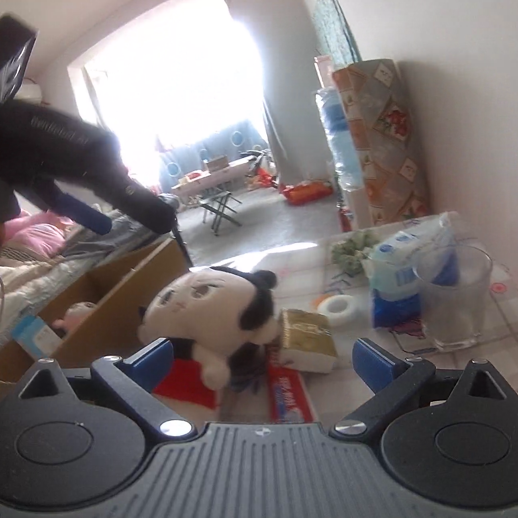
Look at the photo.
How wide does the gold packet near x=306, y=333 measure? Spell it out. Five centimetres.
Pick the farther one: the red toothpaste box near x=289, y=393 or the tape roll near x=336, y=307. The tape roll.
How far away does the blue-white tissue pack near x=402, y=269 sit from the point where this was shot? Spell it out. Twenty-six centimetres.
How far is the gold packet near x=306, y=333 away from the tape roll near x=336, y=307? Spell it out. Nine centimetres.
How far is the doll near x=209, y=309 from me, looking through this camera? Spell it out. Twenty-seven centimetres.
